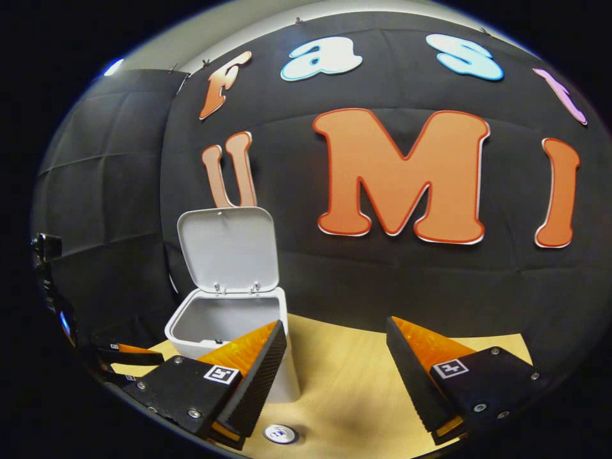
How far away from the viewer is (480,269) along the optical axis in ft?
1.290

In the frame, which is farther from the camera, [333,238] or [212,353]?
[333,238]

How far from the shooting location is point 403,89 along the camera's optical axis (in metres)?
0.364

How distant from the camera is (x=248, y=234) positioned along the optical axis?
1.457ft

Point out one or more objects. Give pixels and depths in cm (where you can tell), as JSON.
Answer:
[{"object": "can", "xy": [281, 433]}, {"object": "lid", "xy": [229, 250], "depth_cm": 46.0}]

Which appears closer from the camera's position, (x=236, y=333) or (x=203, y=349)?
(x=203, y=349)

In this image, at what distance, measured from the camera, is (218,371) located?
0.222ft

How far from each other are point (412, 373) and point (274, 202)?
619 mm

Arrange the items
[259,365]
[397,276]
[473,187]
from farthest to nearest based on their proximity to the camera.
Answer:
[397,276], [473,187], [259,365]

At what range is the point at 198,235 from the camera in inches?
17.62

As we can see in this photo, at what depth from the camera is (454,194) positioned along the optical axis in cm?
37.9

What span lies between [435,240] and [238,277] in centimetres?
50.3

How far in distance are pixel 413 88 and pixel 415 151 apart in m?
0.207

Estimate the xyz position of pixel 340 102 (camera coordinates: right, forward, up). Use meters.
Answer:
(0.080, 0.450, 0.385)

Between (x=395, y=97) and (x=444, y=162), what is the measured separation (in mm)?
226

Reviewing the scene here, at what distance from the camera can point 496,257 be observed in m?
0.362

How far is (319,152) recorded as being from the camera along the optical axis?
52.2 centimetres

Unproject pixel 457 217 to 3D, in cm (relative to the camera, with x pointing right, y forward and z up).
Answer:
(35.4, 39.2, 3.5)
